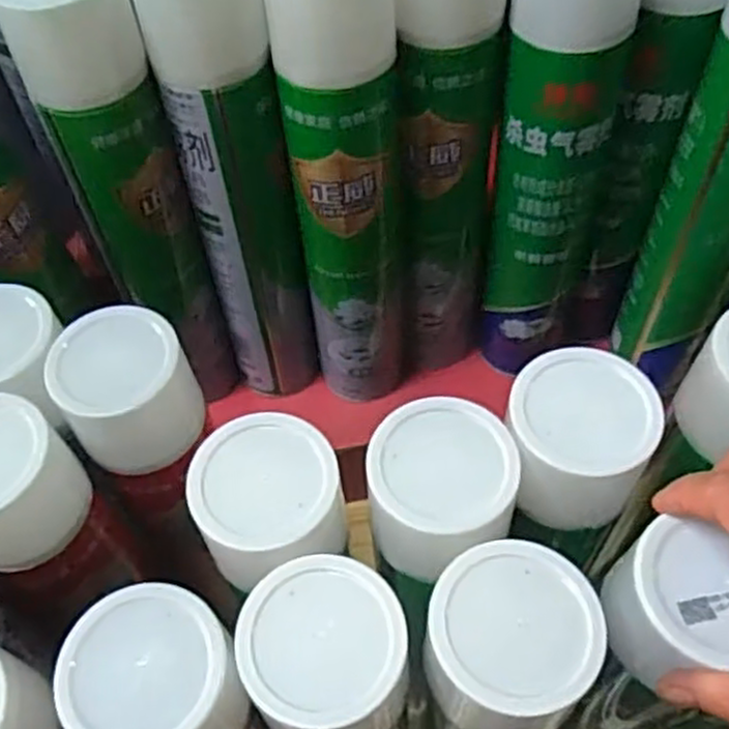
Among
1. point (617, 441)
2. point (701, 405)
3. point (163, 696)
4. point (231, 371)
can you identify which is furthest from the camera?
point (231, 371)

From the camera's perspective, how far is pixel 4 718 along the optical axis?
0.913ft

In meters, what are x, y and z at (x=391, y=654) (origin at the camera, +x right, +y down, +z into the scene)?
(0.010, 0.105, 0.284)

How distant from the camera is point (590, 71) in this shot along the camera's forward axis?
1.373 ft

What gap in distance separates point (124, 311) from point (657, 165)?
34.0 cm

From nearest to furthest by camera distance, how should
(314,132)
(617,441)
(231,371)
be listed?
(617,441) → (314,132) → (231,371)

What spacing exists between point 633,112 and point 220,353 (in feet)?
1.100

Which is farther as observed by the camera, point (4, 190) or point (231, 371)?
point (231, 371)

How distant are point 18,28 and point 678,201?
0.380 meters

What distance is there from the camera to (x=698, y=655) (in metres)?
0.277

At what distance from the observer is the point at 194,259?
532 mm

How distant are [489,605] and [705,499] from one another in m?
0.085

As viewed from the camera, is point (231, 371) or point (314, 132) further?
point (231, 371)

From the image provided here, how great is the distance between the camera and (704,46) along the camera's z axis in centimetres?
43.5

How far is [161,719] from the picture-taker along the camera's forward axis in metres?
0.275

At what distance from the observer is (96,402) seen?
352mm

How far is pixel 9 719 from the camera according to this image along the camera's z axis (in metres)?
0.283

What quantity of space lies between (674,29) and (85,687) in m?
0.423

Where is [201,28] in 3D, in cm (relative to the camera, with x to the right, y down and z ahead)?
(-8.0, -16.4, 38.2)

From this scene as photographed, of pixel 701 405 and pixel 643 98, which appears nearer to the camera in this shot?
pixel 701 405

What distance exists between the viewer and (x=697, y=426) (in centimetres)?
36.9

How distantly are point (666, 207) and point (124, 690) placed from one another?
414mm

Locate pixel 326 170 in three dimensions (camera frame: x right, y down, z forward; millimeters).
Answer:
(-21, -109, 441)
